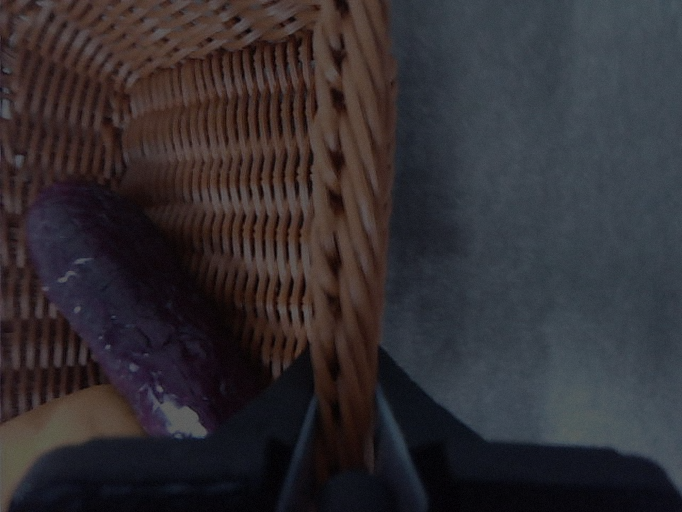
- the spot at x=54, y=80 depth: 20.1 centimeters
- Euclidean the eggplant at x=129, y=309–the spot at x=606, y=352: 15.1 centimeters
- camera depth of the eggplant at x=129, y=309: 15.6 centimeters
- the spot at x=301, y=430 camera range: 8.1 centimeters
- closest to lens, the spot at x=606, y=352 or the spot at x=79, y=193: the spot at x=606, y=352
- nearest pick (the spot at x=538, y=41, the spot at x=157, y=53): the spot at x=538, y=41
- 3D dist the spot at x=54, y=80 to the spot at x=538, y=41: 19.0 centimeters
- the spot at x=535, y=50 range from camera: 15.9 centimeters
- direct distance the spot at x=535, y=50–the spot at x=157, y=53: 14.5 centimeters
